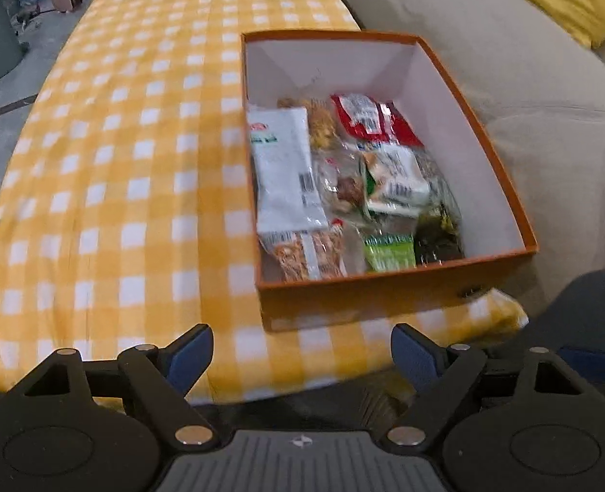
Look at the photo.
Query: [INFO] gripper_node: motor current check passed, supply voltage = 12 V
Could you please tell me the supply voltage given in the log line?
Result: 12 V
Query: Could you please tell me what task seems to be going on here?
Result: The gripper seems to be handling packets in an open box, perhaps picking one out or putting one in.
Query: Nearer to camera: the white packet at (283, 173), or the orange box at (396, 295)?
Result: The orange box
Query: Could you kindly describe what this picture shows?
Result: An open orange-rimmed box with a pale interior holds assorted small packets on a yellow and white checked cloth, with a dark two-fingered gripper in the foreground.
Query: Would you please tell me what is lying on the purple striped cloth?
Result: The cloth is actually yellow and white checked, and an open box of packets is resting on it.
